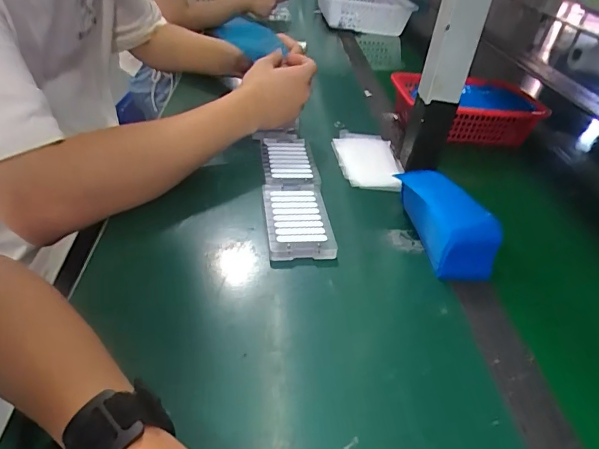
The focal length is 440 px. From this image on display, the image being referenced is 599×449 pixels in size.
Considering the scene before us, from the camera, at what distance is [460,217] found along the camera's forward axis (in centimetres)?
45.4

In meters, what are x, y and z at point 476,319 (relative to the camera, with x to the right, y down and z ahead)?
(0.161, 0.086, 0.403)

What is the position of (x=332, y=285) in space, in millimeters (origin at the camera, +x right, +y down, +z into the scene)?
(31, 58, 417)

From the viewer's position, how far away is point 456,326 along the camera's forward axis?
392 millimetres

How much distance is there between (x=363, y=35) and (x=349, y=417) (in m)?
1.128

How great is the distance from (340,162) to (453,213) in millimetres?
195

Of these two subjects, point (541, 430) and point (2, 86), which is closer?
point (541, 430)

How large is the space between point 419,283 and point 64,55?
59.3 cm

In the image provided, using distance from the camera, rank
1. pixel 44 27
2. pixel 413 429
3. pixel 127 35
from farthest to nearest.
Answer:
pixel 127 35, pixel 44 27, pixel 413 429

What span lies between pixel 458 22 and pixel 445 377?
0.385 m

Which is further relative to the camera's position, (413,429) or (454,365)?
(454,365)

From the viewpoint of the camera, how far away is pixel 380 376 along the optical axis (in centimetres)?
34.3

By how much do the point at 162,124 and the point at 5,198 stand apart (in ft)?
0.530

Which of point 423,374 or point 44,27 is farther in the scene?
point 44,27

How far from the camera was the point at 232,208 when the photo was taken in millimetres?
496

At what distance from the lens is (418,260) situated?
45.8 cm

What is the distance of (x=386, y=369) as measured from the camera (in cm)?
34.9

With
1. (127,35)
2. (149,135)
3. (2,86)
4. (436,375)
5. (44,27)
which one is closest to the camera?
(436,375)

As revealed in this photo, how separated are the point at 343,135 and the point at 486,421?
1.509ft

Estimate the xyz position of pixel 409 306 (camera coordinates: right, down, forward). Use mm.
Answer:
(100, 74, 402)

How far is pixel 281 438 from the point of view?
0.980 feet

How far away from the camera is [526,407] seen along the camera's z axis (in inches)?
13.01

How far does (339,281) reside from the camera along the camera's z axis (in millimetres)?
422
